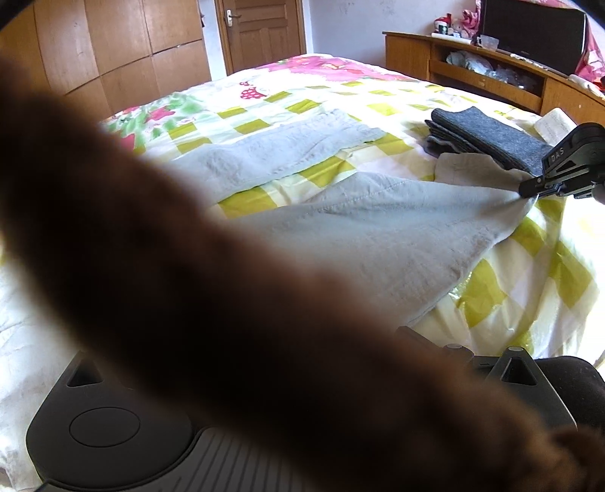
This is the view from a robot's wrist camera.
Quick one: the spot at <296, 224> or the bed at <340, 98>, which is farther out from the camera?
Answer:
the bed at <340, 98>
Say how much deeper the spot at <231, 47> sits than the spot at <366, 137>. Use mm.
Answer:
~1751 mm
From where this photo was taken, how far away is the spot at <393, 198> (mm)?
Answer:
~245 mm
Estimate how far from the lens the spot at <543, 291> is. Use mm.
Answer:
~183 mm
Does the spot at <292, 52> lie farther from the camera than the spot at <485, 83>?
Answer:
yes
